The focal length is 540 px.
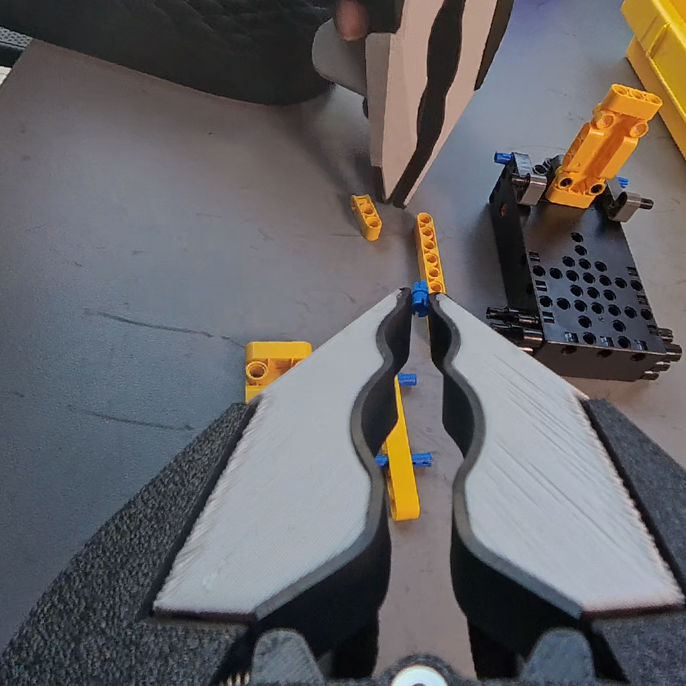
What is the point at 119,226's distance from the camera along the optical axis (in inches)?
9.00

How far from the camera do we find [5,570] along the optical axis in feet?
0.518

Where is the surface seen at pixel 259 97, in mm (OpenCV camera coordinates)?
(-39, -123, 283)

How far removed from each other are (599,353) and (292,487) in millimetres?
169

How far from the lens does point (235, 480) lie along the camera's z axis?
0.274ft

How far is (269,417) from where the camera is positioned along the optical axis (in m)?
0.095

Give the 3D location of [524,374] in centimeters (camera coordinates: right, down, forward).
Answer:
(3.5, 0.6, 9.9)

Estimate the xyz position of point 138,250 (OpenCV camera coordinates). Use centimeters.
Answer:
(-7.6, -3.6, 22.4)

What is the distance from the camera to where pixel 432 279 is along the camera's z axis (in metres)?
0.229

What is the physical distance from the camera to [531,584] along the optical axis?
63mm

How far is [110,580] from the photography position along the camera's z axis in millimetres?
71

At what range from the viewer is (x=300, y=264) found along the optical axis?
9.16 inches

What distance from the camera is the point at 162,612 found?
6.7cm
